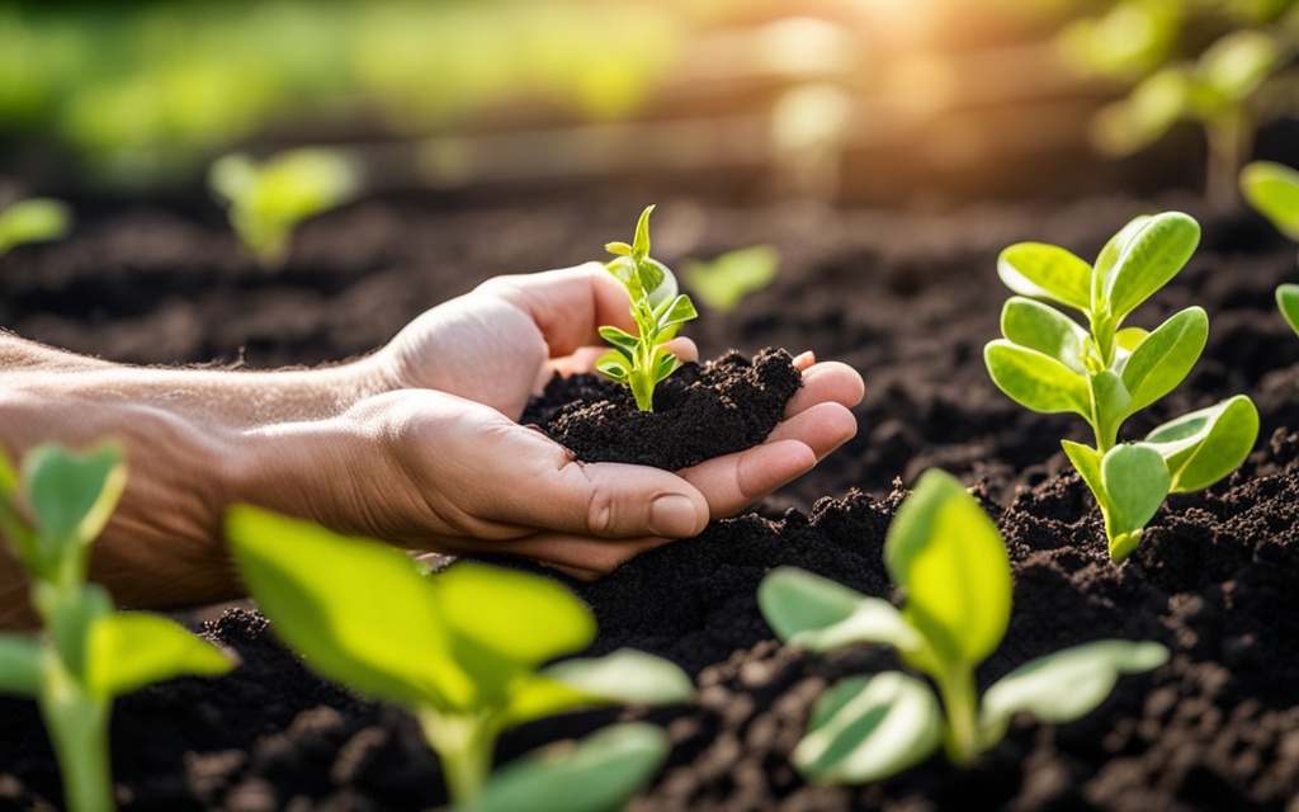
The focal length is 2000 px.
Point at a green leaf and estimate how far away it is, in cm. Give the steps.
Location: (348, 609)
Edges: (226, 517), (471, 700)
Span in the image = sqrt((471 - 226)^2 + (700 - 517)^2) = 306 px
Actual span: about 8.0 cm
Depth = focal length * actual span / span in the image = 2000 * 8.0 / 306 = 52.3 cm
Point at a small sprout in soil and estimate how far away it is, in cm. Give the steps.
Location: (456, 657)
Edges: (226, 529), (659, 763)
Span in the image = sqrt((659 - 226)^2 + (763 - 529)^2) = 492 px
Actual span: about 12.8 cm
Depth = focal length * actual span / span in the image = 2000 * 12.8 / 492 = 52.0 cm
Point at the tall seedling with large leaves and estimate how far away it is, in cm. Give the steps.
Location: (1116, 368)
Edges: (1062, 249), (1168, 492)
Span in the image = sqrt((1168 - 1062)^2 + (492 - 249)^2) = 265 px
Actual span: about 9.2 cm
Depth = focal length * actual span / span in the image = 2000 * 9.2 / 265 = 69.4 cm
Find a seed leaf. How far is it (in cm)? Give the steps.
Location: (950, 571)
Edges: (926, 472), (973, 664)
Span in the image = sqrt((973 - 926)^2 + (664 - 472)^2) = 198 px
Actual span: about 5.4 cm
Depth = focal length * actual span / span in the image = 2000 * 5.4 / 198 = 54.5 cm
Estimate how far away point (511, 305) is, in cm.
84.6
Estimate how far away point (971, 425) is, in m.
0.931
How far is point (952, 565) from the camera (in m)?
0.547
